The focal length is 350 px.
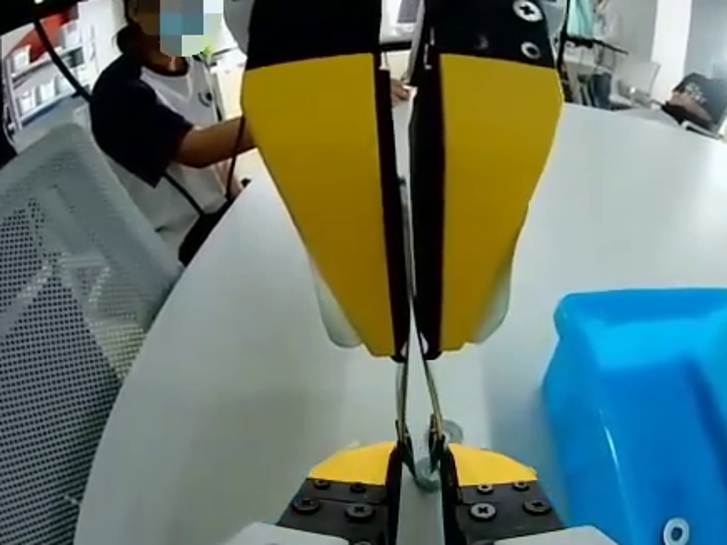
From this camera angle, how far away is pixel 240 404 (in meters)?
0.161

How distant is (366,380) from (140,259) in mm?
192

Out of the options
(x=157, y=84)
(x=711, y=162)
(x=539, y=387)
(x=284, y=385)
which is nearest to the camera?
(x=539, y=387)

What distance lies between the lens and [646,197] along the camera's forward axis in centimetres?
27.5

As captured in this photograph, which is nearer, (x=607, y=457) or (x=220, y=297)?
(x=607, y=457)

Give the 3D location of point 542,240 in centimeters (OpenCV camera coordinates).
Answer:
(12.9, -2.4, 23.2)

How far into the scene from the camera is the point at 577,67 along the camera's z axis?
5.008 ft

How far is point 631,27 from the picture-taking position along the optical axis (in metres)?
2.196

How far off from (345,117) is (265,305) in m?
0.181

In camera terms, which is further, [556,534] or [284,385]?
[284,385]

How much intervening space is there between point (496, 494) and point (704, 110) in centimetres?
234.6

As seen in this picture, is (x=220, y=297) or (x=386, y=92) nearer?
(x=386, y=92)

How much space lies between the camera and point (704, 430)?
99 mm

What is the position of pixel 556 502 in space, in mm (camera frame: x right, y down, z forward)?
(72, 92, 102)

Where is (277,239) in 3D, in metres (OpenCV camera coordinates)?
(-0.067, -0.026, 0.268)

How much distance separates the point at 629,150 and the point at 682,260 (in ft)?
0.911

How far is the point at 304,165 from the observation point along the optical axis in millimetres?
47

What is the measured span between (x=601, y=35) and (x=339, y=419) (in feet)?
6.596

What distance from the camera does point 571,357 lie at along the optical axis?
10.8 cm

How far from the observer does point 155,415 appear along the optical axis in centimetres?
15.7

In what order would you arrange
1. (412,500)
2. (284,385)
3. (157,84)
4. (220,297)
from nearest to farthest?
(412,500) → (284,385) → (220,297) → (157,84)

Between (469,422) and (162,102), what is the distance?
658 mm

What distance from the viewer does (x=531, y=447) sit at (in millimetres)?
124
